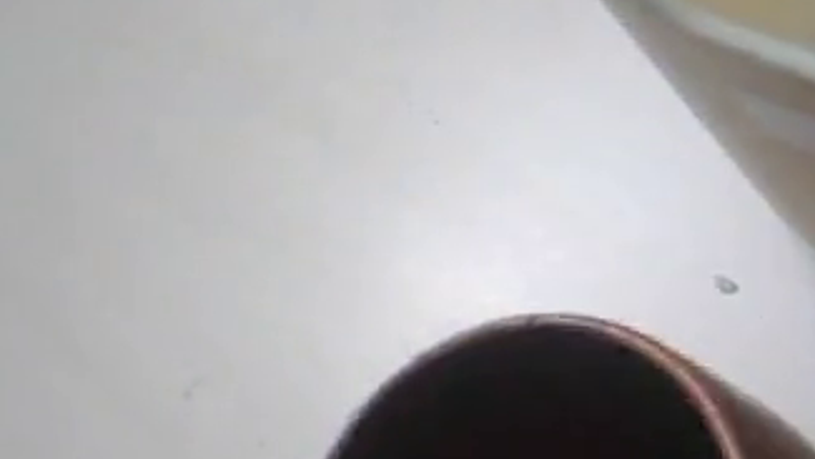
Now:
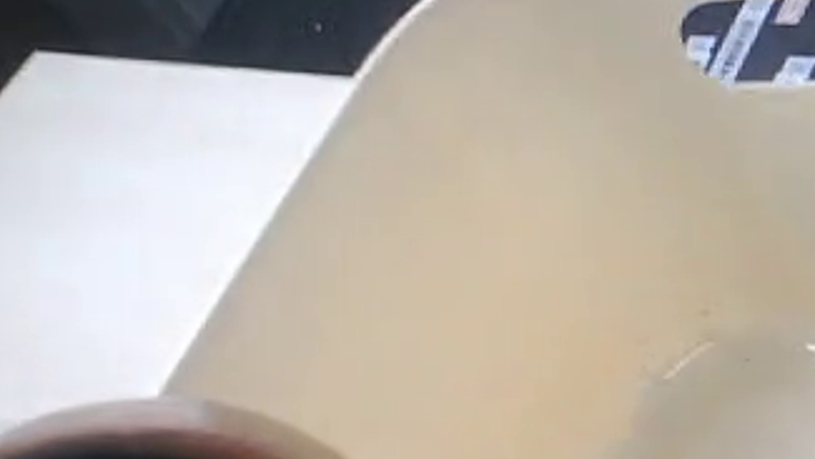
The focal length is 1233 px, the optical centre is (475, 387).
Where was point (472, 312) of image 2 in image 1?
out of view
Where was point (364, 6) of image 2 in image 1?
out of view
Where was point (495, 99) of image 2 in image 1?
out of view
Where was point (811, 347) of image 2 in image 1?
out of view
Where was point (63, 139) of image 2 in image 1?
out of view
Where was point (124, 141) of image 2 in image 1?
out of view
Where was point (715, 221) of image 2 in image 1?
out of view
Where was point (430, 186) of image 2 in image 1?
out of view
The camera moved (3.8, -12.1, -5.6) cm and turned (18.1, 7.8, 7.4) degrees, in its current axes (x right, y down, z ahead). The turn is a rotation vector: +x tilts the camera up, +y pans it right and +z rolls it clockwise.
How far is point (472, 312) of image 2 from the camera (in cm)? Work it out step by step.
In image 1: out of view, so can't triangulate
Depth ≈ 31.1 cm
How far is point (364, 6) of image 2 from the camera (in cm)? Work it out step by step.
In image 1: out of view, so can't triangulate
Depth ≈ 89.4 cm
